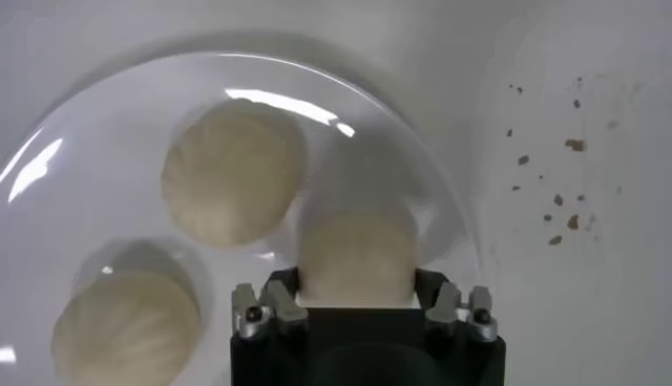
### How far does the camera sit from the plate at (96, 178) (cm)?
22.2 centimeters

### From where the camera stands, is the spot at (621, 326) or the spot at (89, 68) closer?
the spot at (89, 68)

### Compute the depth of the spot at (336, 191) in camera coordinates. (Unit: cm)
23.8 centimeters

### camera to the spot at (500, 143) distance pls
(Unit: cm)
24.6 centimeters

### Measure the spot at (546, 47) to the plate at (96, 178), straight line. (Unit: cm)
32.1 centimeters

